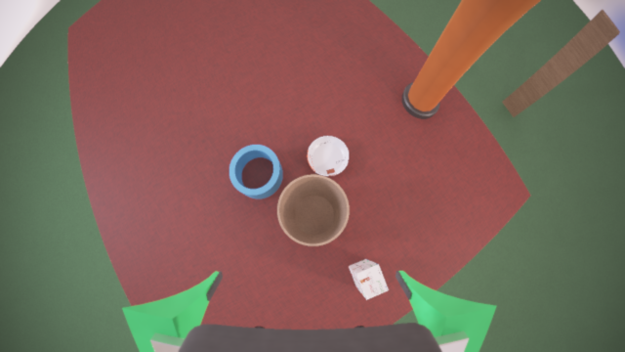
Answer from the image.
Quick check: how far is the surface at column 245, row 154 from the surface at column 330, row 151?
0.171 metres.

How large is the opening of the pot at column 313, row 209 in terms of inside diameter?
0.108 metres.

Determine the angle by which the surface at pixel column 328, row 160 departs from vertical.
90 degrees.

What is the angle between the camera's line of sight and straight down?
13 degrees.

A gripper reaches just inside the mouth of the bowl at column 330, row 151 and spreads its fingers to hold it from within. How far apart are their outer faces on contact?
0.080 metres.

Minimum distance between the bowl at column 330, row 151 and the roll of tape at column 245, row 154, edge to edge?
0.054 metres.

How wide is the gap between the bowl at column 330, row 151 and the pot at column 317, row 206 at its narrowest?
0.030 metres.

